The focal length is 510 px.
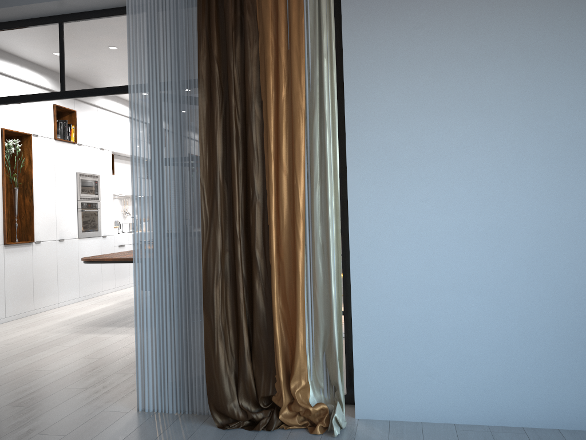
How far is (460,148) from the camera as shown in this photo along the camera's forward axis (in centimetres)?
288

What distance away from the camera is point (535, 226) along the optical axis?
9.16 feet

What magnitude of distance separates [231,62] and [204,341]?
1698 mm

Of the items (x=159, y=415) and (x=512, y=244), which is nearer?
(x=512, y=244)

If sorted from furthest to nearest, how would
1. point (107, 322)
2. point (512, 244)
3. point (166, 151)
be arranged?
point (107, 322)
point (166, 151)
point (512, 244)

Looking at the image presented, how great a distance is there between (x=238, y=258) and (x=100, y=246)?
600cm

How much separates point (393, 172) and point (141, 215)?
62.6 inches

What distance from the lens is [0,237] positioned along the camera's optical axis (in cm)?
620

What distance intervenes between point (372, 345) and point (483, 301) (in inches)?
26.7

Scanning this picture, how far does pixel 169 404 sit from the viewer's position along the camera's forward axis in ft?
10.4

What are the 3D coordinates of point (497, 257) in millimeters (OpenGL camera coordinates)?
(1142, -283, -2831)

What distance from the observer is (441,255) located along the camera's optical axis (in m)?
2.89

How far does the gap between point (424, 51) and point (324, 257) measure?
132 centimetres

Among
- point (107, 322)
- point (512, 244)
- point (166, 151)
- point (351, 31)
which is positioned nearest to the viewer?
point (512, 244)

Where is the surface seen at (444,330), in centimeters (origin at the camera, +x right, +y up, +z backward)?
(86, -70, -289)

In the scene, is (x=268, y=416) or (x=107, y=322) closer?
(x=268, y=416)

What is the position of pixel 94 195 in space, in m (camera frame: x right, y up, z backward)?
(-3.18, 0.18, -8.10)

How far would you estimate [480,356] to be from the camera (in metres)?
2.85

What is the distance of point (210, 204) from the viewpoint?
2990mm

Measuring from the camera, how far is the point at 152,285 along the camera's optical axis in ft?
10.5

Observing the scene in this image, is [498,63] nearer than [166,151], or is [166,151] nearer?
[498,63]

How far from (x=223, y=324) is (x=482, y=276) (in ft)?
4.92

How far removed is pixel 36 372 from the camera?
4.11 m
